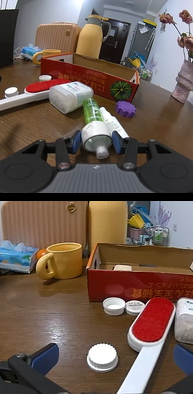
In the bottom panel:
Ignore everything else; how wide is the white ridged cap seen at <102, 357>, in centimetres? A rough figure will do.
Approx. 4cm

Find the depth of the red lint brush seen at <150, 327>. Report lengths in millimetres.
Approx. 258mm

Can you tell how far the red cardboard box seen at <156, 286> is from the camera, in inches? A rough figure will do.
Approx. 14in

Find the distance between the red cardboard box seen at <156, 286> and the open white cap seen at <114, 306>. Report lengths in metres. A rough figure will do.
Approx. 0.09m

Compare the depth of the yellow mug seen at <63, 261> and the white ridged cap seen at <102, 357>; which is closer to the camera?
The white ridged cap

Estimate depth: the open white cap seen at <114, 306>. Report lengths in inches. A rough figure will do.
Approx. 13in

